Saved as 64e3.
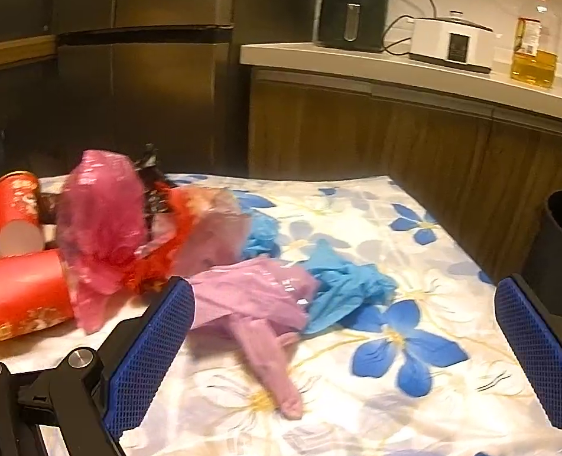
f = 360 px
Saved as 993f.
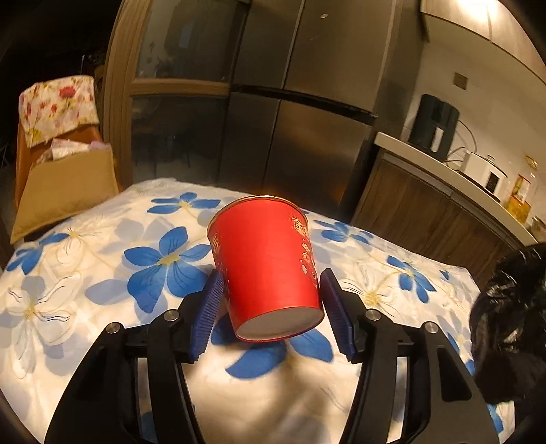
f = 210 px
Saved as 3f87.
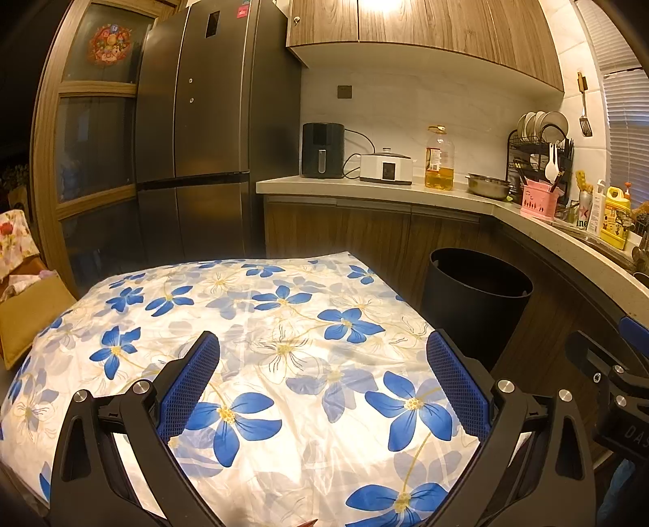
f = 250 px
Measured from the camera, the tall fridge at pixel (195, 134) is 84 cm away.
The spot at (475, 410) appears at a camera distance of 6 cm.
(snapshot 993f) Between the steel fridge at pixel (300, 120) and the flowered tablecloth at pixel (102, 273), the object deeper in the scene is the steel fridge.
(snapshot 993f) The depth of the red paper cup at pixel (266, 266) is 11 cm.
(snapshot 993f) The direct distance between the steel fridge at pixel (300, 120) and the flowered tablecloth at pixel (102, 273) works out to 74 cm.
